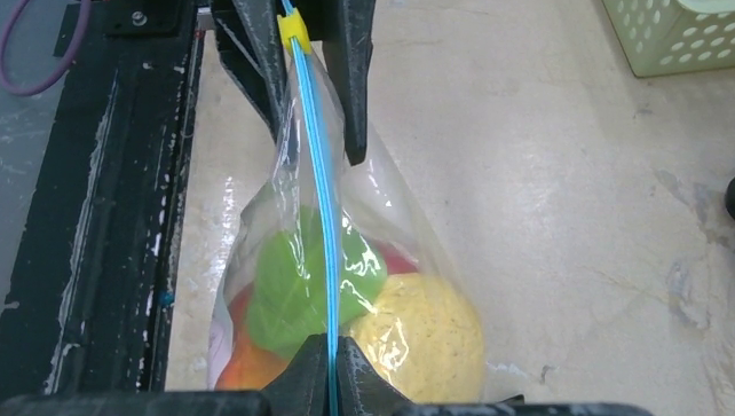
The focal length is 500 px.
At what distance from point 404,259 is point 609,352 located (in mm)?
191

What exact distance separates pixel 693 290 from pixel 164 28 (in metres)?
0.48

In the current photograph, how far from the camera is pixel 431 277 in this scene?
23.3cm

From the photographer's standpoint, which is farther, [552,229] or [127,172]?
[127,172]

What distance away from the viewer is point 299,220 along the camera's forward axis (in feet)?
0.61

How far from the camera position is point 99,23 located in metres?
0.46

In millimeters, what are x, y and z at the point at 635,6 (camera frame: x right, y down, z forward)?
(210, -158, 403)

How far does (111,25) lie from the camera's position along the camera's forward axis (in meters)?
0.46

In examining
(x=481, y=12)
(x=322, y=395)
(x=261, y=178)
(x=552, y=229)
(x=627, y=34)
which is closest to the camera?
(x=322, y=395)

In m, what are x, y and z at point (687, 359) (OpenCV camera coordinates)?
(0.207, 0.098, 0.329)

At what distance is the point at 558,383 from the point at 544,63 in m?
0.26

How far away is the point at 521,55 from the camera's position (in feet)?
1.44

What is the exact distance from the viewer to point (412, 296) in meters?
0.22

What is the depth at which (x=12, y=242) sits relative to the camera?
368 millimetres

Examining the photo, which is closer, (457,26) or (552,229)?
(552,229)

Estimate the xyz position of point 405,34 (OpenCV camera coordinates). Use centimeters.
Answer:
(3.4, -15.5, 45.2)

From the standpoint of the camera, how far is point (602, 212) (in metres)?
0.37

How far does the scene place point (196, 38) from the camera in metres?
0.46

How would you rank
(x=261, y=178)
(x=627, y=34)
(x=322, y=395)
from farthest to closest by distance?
(x=627, y=34)
(x=261, y=178)
(x=322, y=395)

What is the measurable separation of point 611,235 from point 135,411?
0.39 meters

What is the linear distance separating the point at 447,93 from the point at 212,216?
218 mm

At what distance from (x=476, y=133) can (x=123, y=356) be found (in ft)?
1.03

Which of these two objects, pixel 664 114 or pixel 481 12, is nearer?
pixel 664 114
